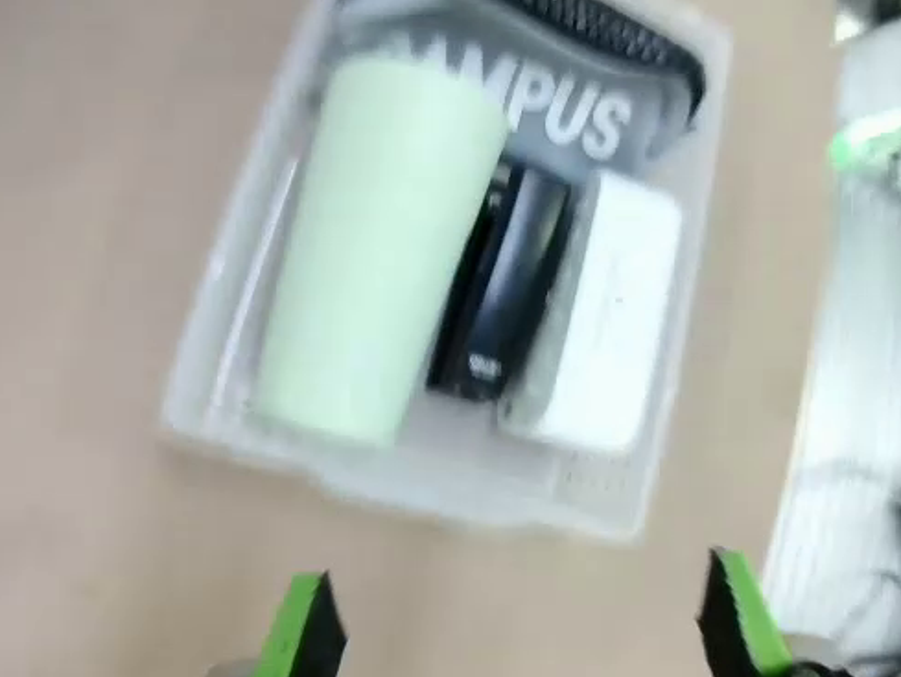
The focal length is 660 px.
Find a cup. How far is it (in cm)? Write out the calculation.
Position in the image: (378, 240)
Opposite edges: (291, 221), (454, 275)
Size in pixels = sqrt((454 - 291)^2 + (275 - 221)^2) = 172 px
Physical size: about 7.5 cm
Depth = focal length * physical size / size in pixels = 660 * 7.5 / 172 = 28.8 cm
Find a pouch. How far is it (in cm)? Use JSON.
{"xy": [561, 102], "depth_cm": 32.3}
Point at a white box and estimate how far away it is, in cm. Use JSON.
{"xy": [607, 314], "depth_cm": 31.2}
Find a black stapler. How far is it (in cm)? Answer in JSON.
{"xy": [505, 279], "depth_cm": 31.7}
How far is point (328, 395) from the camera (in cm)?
26.4
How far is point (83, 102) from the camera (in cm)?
28.5
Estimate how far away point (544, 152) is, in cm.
34.3
